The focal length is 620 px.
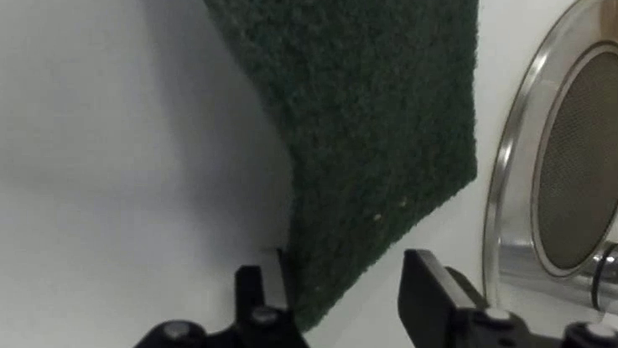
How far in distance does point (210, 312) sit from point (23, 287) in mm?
61

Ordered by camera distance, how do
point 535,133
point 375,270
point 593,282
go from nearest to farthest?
point 375,270
point 535,133
point 593,282

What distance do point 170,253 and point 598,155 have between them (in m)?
0.266

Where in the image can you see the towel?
(358, 83)

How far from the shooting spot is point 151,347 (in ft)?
0.366

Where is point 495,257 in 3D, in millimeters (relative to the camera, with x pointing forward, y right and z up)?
(296, 87, -39)

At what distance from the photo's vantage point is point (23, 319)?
0.475 ft

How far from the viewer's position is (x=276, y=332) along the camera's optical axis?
0.115 m

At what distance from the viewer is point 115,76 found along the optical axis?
0.155 meters

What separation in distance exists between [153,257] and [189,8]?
0.228ft

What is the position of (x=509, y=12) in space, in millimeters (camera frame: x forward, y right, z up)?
(281, 85, 69)

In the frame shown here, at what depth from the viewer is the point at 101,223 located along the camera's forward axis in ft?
0.515

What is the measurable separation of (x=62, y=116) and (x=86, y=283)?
0.044 metres

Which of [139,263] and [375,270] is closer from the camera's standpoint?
[139,263]

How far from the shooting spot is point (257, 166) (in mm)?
193

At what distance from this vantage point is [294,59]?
161 millimetres

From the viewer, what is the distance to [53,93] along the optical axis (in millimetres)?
144

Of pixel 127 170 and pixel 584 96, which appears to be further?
pixel 584 96
